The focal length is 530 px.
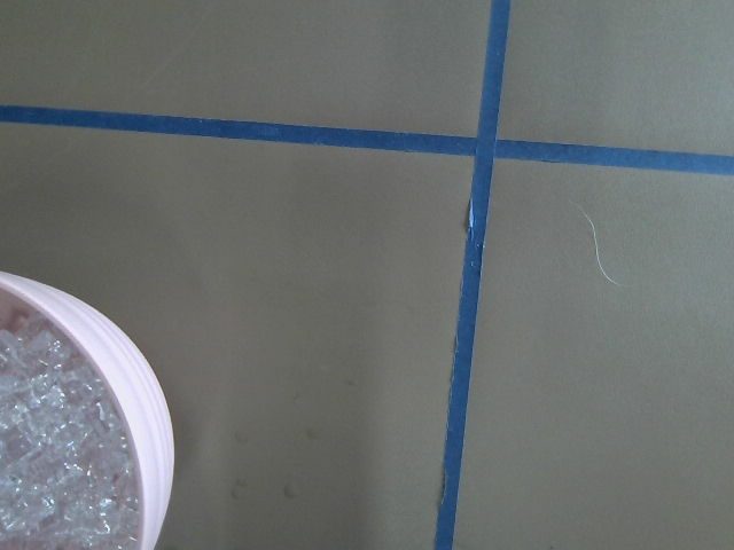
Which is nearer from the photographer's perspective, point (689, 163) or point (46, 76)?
point (689, 163)

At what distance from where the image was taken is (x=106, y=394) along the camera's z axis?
28.5 centimetres

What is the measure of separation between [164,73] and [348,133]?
0.113 meters

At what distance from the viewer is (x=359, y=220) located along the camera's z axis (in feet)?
0.988

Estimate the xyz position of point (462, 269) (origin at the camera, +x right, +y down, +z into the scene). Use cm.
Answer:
(5.3, -0.2, 29.8)

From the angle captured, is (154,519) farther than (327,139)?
No

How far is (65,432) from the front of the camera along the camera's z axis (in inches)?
10.69

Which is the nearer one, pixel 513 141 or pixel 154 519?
pixel 154 519

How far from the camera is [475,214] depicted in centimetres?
29.6

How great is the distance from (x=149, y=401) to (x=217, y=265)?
92 mm

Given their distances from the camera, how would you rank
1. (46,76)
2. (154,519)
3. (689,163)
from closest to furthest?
(154,519)
(689,163)
(46,76)

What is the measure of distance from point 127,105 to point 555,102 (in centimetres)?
24.3

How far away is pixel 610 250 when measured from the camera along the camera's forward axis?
0.955 feet

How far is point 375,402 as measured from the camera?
0.306m

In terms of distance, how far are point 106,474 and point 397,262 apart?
0.191m

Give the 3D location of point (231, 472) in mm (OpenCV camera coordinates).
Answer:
(-82, 119, 315)

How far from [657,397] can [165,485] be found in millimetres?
261

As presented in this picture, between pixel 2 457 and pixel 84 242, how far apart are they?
123 millimetres

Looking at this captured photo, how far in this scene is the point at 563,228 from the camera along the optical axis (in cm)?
29.2

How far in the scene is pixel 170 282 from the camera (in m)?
0.312

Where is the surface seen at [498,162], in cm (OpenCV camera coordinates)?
(7.2, -6.2, 29.3)

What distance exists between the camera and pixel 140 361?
0.261 metres

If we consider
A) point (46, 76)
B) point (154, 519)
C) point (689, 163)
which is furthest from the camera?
point (46, 76)
